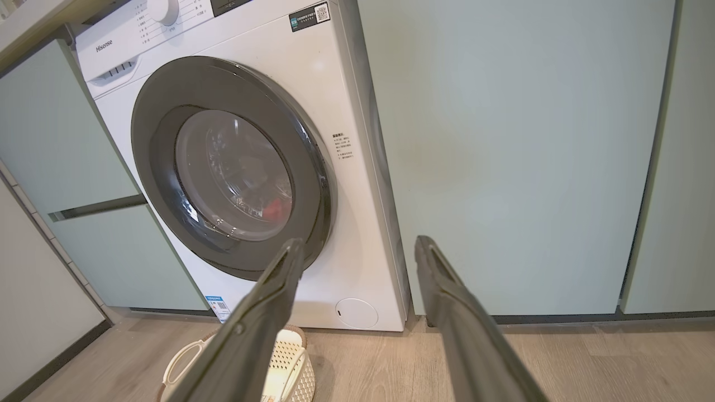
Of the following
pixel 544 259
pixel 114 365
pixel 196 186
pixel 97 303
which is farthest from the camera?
pixel 97 303

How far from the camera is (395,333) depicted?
2.334 feet

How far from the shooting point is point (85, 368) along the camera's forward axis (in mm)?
876

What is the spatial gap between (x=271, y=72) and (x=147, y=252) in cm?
70.4

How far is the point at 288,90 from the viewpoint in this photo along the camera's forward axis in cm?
47.4

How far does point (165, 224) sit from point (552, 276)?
92.3 centimetres

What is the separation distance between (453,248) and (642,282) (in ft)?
1.177

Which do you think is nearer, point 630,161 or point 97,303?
point 630,161

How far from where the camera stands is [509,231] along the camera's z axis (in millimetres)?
504

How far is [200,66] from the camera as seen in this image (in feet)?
1.553

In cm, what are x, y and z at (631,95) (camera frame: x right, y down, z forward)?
(40.0, -15.1, 37.5)

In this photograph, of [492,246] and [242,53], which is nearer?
[242,53]

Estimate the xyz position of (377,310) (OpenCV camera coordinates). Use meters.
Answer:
(0.052, 0.273, 0.664)

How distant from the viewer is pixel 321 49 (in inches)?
17.06

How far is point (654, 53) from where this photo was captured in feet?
1.144

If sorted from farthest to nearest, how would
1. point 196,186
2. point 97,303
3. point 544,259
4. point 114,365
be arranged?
point 97,303, point 114,365, point 196,186, point 544,259

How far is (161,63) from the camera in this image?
20.16 inches

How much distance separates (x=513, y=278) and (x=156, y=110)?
798 millimetres

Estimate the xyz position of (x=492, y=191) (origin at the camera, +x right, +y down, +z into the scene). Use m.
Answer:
(0.240, -0.015, 0.478)

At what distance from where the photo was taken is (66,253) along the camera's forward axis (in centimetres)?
95.8

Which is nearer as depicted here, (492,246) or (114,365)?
(492,246)

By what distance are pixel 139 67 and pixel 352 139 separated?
458 mm

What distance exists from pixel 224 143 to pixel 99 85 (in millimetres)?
303
